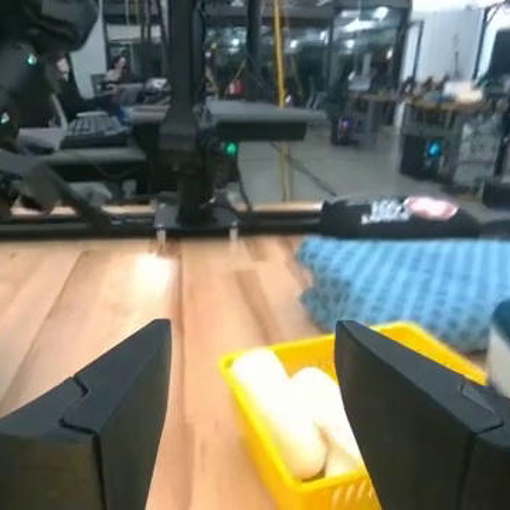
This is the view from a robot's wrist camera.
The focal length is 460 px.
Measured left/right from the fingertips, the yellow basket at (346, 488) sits 5.1 cm right.
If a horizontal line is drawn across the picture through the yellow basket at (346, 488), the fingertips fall above it.
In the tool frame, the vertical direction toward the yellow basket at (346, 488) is down.
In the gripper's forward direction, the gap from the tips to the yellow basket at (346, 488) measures 7.1 cm.
